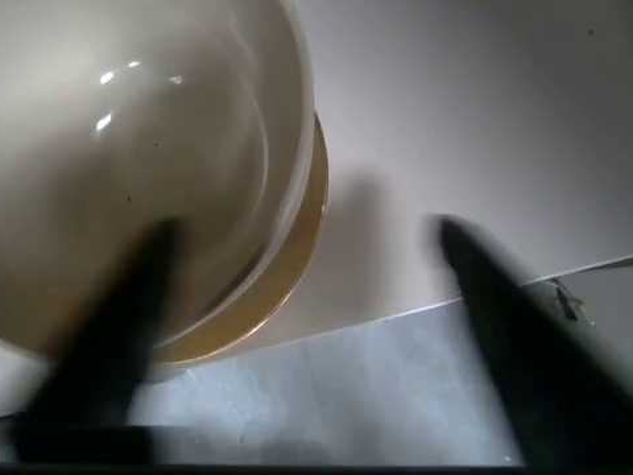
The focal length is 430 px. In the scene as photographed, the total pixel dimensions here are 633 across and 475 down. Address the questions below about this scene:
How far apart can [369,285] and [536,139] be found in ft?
0.31

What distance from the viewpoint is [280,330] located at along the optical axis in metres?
0.21

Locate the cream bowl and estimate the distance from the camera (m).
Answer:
(108, 172), 0.162 m

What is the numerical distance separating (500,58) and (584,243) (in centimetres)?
8.6

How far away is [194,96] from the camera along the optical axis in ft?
0.49

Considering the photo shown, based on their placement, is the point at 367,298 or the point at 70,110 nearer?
the point at 70,110

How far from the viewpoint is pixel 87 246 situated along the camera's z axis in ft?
0.53

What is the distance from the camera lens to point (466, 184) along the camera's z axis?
0.645 feet

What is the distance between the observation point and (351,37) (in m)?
0.21

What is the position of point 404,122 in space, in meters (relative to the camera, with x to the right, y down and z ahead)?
(0.040, -0.053, 0.203)

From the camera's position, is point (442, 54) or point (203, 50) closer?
point (203, 50)

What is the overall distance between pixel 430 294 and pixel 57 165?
16.3 centimetres

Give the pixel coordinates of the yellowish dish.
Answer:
(300, 257)

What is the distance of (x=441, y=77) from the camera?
201mm

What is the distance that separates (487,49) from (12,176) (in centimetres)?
20.2

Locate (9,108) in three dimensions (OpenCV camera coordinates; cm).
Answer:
(-10.6, -4.5, 14.1)

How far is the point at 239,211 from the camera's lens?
0.15 meters

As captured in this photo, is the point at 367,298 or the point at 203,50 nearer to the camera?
the point at 203,50

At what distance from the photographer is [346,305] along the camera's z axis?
0.21 metres
